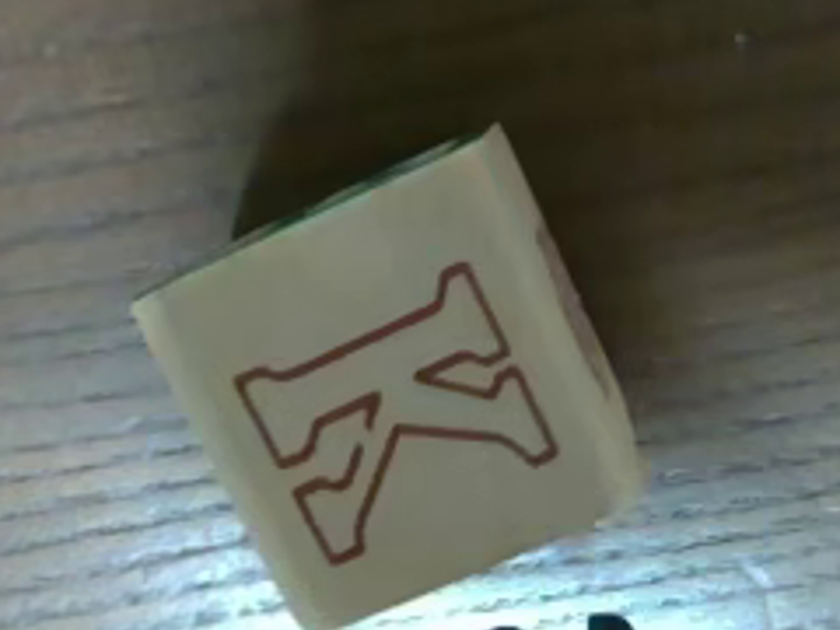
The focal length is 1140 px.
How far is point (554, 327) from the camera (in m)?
0.089
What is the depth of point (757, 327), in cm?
11.5
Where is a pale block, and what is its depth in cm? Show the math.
Position in the image: (379, 351)
Opposite edges: (218, 473), (579, 310)
Apparent size = sqrt((579 - 218)^2 + (473 - 310)^2) = 396 px
True size: about 3.1 cm
Distance from the camera = focal length * true size / apparent size = 1140 * 3.1 / 396 = 8.9 cm
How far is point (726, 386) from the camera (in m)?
0.116
